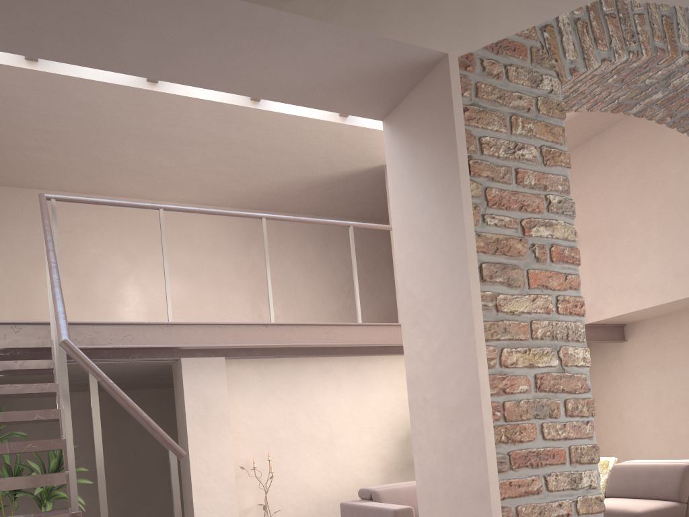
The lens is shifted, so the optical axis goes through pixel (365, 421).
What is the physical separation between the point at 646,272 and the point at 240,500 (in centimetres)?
474

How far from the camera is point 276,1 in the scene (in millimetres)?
1492

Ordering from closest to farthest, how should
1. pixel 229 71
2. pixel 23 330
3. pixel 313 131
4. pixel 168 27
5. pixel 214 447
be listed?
1. pixel 168 27
2. pixel 229 71
3. pixel 23 330
4. pixel 214 447
5. pixel 313 131

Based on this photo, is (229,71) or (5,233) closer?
(229,71)

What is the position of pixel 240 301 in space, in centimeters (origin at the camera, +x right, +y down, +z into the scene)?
(-160, -154, 784)

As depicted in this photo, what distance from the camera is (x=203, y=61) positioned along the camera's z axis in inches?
65.6

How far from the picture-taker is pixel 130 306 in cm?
722

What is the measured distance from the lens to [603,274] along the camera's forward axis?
268 inches

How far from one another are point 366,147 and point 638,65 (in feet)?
15.5

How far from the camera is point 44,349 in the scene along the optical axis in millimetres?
4459

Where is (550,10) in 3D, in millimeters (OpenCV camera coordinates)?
(584, -1298, 1927)

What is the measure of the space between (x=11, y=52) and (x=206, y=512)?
4.35 metres

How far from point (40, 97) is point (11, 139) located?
0.85 meters

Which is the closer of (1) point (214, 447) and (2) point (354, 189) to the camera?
(1) point (214, 447)

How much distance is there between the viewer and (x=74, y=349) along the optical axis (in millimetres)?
2619

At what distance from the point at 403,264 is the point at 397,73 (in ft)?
1.82

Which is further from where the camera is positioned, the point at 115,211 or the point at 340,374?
the point at 115,211

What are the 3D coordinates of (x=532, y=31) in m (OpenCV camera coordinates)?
(0.52, -1.21, 1.89)

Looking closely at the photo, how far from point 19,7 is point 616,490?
553 centimetres

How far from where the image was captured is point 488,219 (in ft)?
5.79

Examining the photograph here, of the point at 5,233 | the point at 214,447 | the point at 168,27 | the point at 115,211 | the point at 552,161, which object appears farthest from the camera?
the point at 115,211

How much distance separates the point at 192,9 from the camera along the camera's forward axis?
1466 mm

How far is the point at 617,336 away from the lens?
737cm
